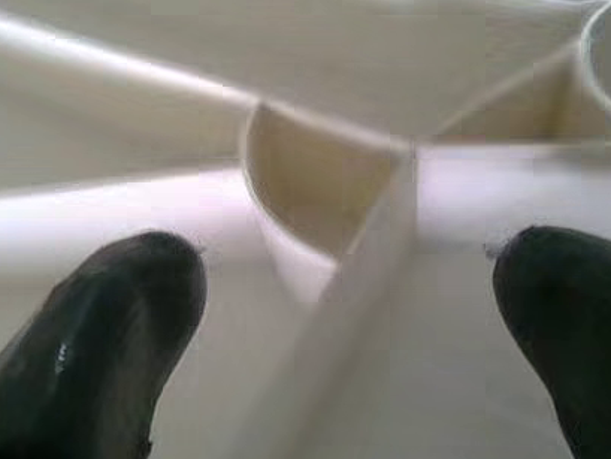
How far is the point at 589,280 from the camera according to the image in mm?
78

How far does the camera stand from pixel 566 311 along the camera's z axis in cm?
8.1

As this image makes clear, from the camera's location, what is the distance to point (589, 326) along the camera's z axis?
76mm

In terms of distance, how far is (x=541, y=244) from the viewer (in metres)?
0.090

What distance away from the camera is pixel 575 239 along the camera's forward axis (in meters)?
0.086

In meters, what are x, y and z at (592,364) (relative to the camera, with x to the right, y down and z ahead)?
(0.036, 0.017, 0.076)

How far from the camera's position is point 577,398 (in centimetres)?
8.0

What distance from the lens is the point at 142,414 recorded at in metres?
0.077

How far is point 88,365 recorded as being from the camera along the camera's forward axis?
6.4 cm

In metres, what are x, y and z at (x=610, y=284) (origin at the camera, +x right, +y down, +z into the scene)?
(0.037, 0.007, 0.074)

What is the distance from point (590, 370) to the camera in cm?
7.6
